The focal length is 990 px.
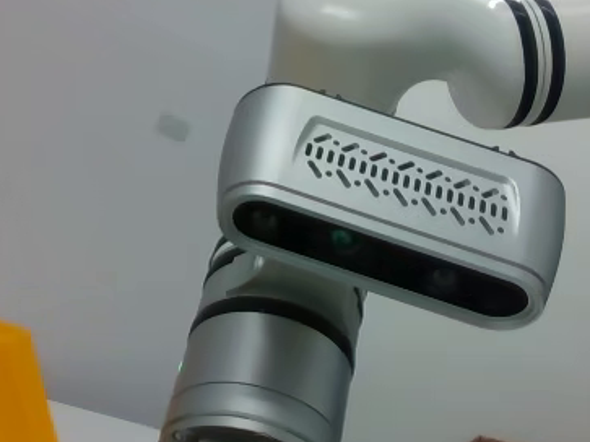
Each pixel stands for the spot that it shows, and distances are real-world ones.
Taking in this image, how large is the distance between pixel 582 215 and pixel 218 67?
2113 mm

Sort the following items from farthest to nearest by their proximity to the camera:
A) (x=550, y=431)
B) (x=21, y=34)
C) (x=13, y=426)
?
(x=550, y=431) → (x=21, y=34) → (x=13, y=426)

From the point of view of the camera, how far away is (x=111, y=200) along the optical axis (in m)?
0.919

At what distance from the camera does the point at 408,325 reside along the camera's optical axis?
286.4 cm

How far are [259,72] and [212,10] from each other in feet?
0.234

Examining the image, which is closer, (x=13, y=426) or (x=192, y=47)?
(x=13, y=426)

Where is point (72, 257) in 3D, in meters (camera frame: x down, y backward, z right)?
(0.034, -0.918, -0.209)

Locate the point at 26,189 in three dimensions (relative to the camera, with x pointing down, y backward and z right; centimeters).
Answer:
(-3.0, -91.2, -25.0)

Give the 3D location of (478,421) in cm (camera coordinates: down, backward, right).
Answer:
(57.9, -288.5, 52.6)

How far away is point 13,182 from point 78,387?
7.98 inches

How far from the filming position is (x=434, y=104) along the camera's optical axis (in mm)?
2732

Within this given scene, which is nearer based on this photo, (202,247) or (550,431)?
(202,247)

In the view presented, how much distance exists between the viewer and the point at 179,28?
0.920m

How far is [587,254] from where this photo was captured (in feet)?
9.407

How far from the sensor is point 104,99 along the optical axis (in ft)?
3.005

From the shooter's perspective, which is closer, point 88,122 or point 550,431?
point 88,122

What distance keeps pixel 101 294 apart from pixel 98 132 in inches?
6.02

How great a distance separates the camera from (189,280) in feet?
3.043

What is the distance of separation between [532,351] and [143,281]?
2.154 m

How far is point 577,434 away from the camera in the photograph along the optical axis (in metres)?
2.896

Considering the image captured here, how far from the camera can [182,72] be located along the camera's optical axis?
921 mm

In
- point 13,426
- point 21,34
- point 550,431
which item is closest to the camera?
point 13,426

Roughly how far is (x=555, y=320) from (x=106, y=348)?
85.53 inches
